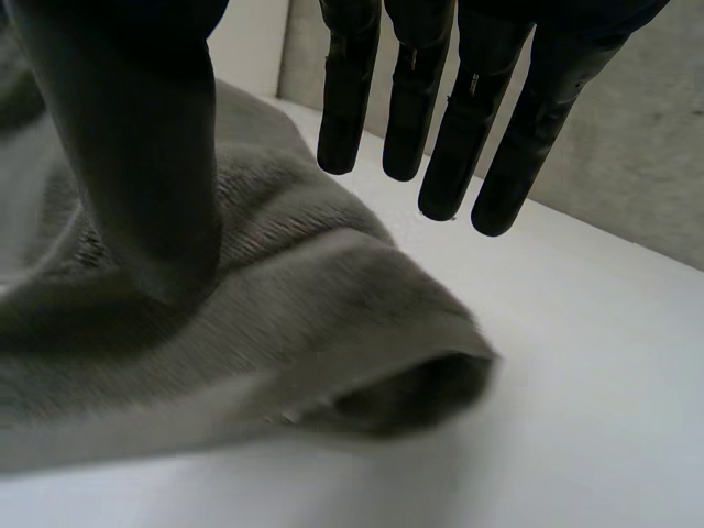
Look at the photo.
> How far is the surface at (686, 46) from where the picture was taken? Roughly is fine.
49 cm
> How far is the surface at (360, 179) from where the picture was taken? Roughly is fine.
58 cm
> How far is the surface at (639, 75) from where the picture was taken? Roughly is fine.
52 cm
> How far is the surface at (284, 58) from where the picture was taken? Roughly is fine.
89 cm
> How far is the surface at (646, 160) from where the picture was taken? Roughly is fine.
54 cm
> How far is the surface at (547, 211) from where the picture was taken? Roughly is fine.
61 cm
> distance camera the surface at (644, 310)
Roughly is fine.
43 cm
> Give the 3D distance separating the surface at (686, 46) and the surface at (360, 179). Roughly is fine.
40 cm
